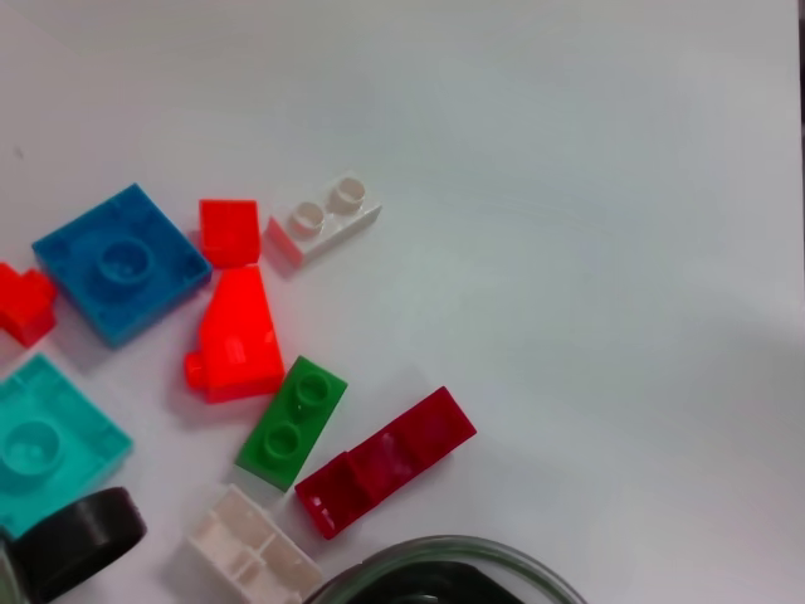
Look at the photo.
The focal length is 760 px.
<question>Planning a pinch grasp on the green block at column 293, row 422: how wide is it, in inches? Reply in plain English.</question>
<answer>A grasp on the green block at column 293, row 422 requires a jaw opening of about 0.6 inches.</answer>
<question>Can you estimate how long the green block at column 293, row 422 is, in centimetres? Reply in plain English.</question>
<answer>The longest measurement of the green block at column 293, row 422 is around 3.1 centimetres.</answer>
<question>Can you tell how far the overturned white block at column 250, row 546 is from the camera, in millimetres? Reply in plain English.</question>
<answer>The overturned white block at column 250, row 546 is at a depth of 181 millimetres.</answer>
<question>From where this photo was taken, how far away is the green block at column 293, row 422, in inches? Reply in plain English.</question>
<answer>From the viewpoint of this photo, the green block at column 293, row 422 is 7.7 inches away.</answer>
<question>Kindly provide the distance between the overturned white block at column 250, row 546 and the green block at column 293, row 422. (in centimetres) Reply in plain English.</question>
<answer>In the real scene, the overturned white block at column 250, row 546 and the green block at column 293, row 422 are separated by 3.1 centimetres, point to point.</answer>
